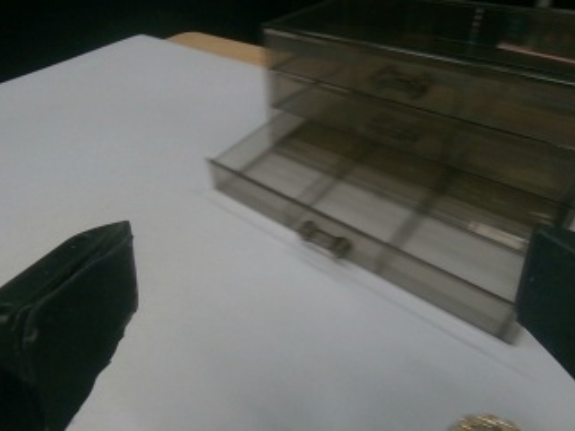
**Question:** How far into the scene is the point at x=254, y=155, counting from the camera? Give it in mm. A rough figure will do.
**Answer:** About 336 millimeters.

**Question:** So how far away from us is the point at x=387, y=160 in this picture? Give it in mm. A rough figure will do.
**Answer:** About 324 millimeters.

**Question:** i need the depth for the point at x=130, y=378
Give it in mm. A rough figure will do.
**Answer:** About 202 millimeters.

